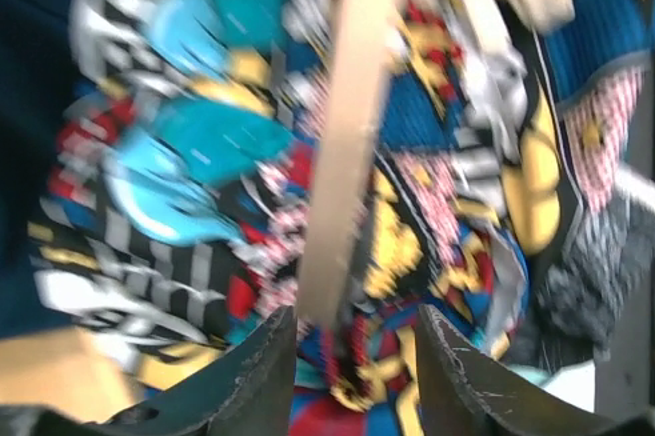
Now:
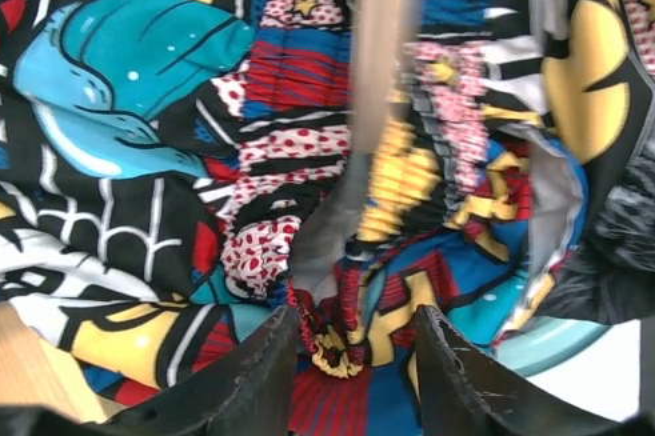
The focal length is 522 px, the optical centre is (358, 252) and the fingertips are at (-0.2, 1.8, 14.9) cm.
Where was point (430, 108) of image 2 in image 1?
[415, 201]
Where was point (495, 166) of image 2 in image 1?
[468, 248]
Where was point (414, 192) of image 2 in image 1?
[405, 262]
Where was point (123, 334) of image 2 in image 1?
[176, 366]
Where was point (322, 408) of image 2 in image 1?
[327, 429]
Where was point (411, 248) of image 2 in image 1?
[403, 310]
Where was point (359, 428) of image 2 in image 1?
out of view
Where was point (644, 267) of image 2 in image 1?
[570, 331]
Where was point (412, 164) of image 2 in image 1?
[403, 240]
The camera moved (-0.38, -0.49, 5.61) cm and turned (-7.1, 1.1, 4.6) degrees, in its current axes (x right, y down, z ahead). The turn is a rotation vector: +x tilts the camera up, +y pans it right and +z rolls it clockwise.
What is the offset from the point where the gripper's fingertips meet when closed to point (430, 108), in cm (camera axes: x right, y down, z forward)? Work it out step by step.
Match in image 1: (415, 201)
Lens distortion: small
Without the rotation = (415, 201) rotated by (7.1, -1.1, -4.6) degrees = (399, 131)
Disparity in x = 399 - 430 = -31 px
Pixels from centre = 399 - 358 = 41 px
Depth = (focal length · move right - pixels from centre · move ahead) / disparity = (522 · (-0.38) - 41 · 5.61) / (-31) = (-198.36 - 230.01) / (-31) = -428.37 / (-31) = 13.8 cm
Right of the camera = (x - centre x) · depth / focal length = (430 - 358) · 13.8 / 522 = 1.9 cm
Down from the camera = (y - centre y) · depth / focal length = (108 - 252) · 13.8 / 522 = -3.8 cm
Offset = (right, down, depth) - fingertips = (1.9, -3.8, 13.8) - (-0.2, 1.8, 14.9) = (2.1, -5.6, -1.1) cm
Would the fingertips close on that exact spot? no
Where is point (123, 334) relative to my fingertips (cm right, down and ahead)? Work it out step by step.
Match in image 1: (176, 366)
Lens distortion: small
Without the rotation = (176, 366) rotated by (7.1, -1.1, -4.6) degrees = (176, 315)
Disparity in x = 176 - 123 = 53 px
Pixels from centre = 176 - 358 = -182 px
Depth = (focal length · move right - pixels from centre · move ahead) / disparity = (522 · (-0.38) - (-182) · 5.61) / 53 = (-198.36 - (-1021.02)) / 53 = 822.66 / 53 = 15.5 cm
Right of the camera = (x - centre x) · depth / focal length = (123 - 358) · 15.5 / 522 = -7.0 cm
Down from the camera = (y - centre y) · depth / focal length = (334 - 252) · 15.5 / 522 = 2.4 cm
Offset = (right, down, depth) - fingertips = (-7.0, 2.4, 15.5) - (-0.2, 1.8, 14.9) = (-6.8, 0.6, 0.6) cm
Would the fingertips close on that exact spot? no
